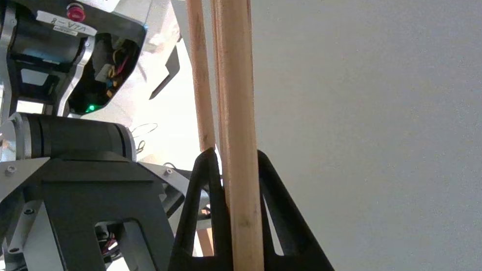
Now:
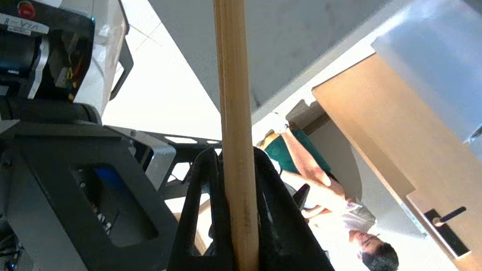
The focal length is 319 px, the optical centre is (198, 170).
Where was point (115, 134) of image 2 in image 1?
[148, 176]
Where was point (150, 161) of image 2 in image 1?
[179, 205]
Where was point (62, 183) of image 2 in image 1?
[82, 249]
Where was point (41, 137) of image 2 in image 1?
[69, 182]
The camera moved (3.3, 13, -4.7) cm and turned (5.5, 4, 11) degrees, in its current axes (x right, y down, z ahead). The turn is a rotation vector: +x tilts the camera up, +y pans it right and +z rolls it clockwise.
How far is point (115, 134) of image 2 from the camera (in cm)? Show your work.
In image 1: (148, 176)
Lens distortion: small
Without the rotation = (148, 176) rotated by (-5.5, -4, -11) degrees = (130, 219)
Parallax in y = 219 - 134 = 85 px
Pixels from centre = 219 - 170 = 49 px
Depth = (focal length * move down - pixels from centre * move ahead) / parallax = (319 * 13 - 49 * (-4.7)) / 85 = (4147 - (-230.3)) / 85 = 4377.3 / 85 = 51.5 cm
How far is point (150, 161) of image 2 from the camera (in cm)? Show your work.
In image 1: (179, 205)
Lens distortion: small
Without the rotation = (179, 205) rotated by (-5.5, -4, -11) degrees = (166, 242)
Parallax in y = 242 - 161 = 81 px
Pixels from centre = 242 - 170 = 72 px
Depth = (focal length * move down - pixels from centre * move ahead) / parallax = (319 * 13 - 72 * (-4.7)) / 81 = (4147 - (-338.4)) / 81 = 4485.4 / 81 = 55.4 cm
